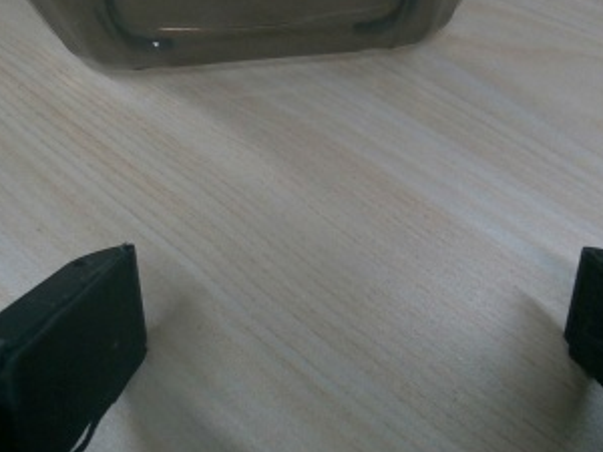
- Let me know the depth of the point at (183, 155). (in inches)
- 4.8 inches
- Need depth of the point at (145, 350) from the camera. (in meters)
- 0.094 meters
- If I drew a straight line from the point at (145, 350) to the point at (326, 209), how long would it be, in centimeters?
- 5.4 centimeters
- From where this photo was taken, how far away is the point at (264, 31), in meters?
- 0.133 meters
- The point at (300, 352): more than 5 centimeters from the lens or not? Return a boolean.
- true
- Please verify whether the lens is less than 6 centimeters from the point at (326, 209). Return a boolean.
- false
